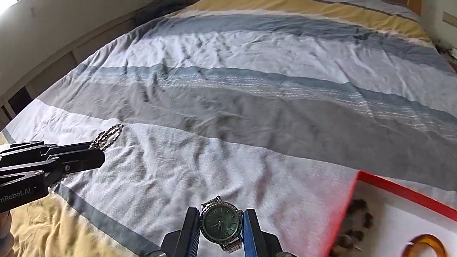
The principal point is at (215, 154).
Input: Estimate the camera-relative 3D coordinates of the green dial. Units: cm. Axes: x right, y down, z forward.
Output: (0.0, 3.3, 11.3)
